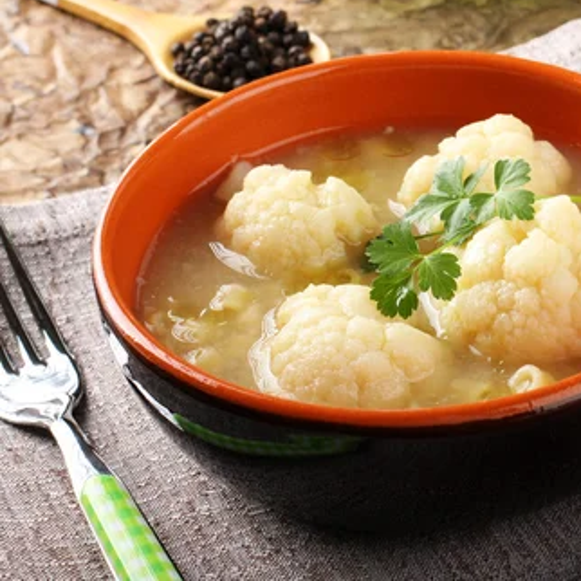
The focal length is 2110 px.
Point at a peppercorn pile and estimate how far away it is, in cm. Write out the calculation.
Pixel: (242, 49)
Endpoints: (174, 65), (307, 33)
Span in the image = √((307 − 174)² + (65 − 33)²) = 137 px
Actual span ≈ 4.9 cm
Depth = focal length × actual span ÷ span in the image = 2110 × 4.9 ÷ 137 = 75.5 cm
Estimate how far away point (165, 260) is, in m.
0.59
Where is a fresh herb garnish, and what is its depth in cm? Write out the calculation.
Pixel: (457, 230)
Endpoints: (370, 295), (529, 168)
Span in the image = √((529 − 370)² + (295 − 168)²) = 203 px
Actual span ≈ 5.4 cm
Depth = focal length × actual span ÷ span in the image = 2110 × 5.4 ÷ 203 = 56.1 cm
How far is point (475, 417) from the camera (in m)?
0.50
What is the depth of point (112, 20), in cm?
78.9
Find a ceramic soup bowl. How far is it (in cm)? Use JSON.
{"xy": [549, 421], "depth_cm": 50.5}
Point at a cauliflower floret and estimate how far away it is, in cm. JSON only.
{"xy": [556, 289], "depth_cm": 54.6}
